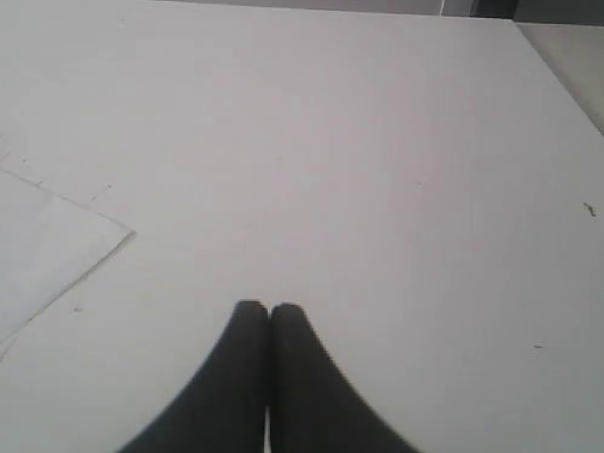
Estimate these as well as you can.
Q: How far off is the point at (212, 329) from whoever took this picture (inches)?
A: 12.5 inches.
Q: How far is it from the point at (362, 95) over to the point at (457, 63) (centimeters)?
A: 12.0 centimeters.
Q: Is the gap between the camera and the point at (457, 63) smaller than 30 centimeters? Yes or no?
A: No.
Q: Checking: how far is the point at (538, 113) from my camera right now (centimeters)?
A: 50.9 centimeters.
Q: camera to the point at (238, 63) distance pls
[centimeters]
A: 56.1 centimeters.
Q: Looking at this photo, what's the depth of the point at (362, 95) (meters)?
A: 0.521 meters.
